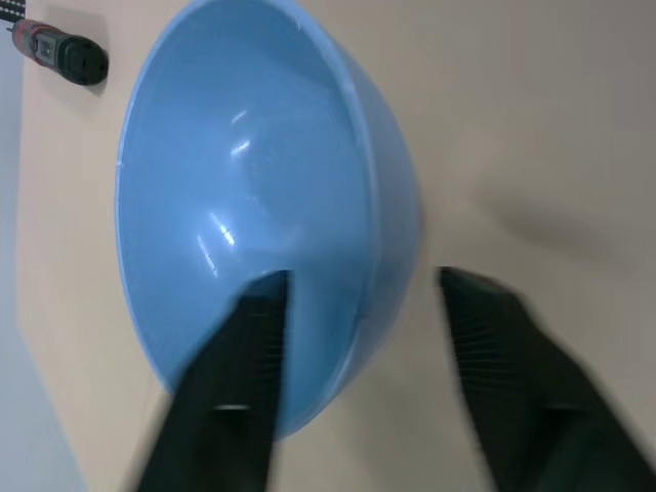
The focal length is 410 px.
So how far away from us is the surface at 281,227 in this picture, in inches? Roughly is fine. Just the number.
7
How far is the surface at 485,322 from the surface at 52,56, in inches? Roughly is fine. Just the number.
16
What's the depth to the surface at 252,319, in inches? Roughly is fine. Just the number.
3
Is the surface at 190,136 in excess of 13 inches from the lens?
Nope.
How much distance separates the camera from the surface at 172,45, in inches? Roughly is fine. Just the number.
6
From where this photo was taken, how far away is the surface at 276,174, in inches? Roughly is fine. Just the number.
7
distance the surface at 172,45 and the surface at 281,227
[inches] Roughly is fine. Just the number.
3
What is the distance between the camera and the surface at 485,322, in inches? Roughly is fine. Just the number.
3
